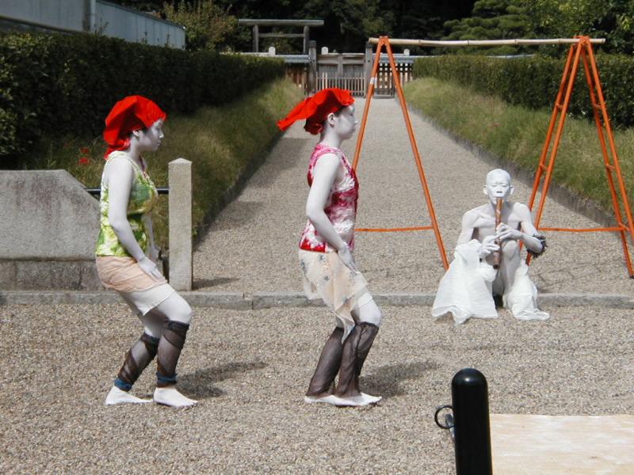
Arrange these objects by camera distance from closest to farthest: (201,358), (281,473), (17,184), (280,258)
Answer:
(281,473), (201,358), (17,184), (280,258)

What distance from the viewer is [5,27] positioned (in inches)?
595

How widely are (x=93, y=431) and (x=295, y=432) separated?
3.19 ft

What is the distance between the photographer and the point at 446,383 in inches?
246

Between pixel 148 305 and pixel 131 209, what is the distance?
49 cm

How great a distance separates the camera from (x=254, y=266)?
1001 cm

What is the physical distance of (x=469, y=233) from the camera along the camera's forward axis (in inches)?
320

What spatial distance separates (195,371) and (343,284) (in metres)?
1.47

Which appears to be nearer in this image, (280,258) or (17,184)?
(17,184)

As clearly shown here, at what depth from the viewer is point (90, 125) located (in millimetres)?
12961

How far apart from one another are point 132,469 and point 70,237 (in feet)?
13.7

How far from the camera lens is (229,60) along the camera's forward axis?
76.2 ft

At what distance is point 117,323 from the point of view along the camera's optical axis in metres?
7.82

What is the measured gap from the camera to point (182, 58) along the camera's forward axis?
17.9m

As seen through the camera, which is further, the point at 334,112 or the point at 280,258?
the point at 280,258

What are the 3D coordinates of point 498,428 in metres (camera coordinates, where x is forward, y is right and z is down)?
(5.23, 0.85, 0.90)

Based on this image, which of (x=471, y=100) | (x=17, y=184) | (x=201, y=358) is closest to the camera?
(x=201, y=358)

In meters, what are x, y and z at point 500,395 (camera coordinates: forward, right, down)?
(6.02, 0.99, 0.85)

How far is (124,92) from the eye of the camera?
14.1m

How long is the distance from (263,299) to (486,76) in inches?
668

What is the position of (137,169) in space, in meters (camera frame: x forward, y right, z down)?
(5.55, -0.89, -0.34)

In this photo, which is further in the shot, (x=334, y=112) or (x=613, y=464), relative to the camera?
(x=334, y=112)

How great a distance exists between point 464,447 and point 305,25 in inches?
1784
